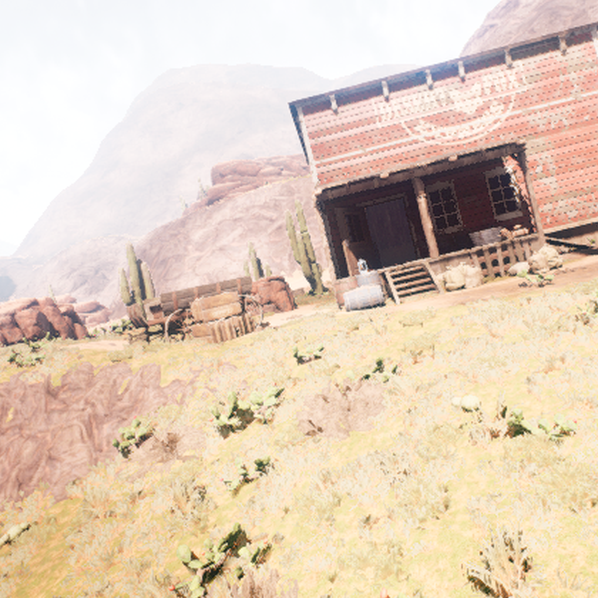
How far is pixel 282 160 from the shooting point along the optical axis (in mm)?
63599

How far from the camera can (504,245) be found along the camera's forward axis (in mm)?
13383

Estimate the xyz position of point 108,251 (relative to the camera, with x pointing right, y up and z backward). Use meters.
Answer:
(-29.63, 7.56, -72.18)

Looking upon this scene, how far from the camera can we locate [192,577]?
16.5 ft

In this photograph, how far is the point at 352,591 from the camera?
13.4ft

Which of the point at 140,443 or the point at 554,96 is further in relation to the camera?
the point at 554,96

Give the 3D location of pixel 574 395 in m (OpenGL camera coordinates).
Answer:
(3.22, -1.12, -5.25)

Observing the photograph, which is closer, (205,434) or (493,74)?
(205,434)

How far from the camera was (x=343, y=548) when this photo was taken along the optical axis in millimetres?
4613

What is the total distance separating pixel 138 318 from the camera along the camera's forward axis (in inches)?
478

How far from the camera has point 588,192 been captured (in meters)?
14.6

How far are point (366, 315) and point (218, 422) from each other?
4425 millimetres

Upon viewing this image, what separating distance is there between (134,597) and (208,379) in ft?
15.2

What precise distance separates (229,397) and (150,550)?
2383mm

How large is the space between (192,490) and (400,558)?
337 centimetres

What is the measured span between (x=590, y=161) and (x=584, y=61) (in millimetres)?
3261

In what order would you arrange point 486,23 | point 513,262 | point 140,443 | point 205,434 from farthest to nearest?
point 486,23
point 513,262
point 140,443
point 205,434

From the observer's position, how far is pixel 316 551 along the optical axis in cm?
468

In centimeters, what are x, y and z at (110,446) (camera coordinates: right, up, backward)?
(-347, -271, -866)

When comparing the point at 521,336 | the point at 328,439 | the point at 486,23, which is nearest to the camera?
the point at 328,439

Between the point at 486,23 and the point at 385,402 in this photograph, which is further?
the point at 486,23

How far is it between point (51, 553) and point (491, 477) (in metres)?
5.85

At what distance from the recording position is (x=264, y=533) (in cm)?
514
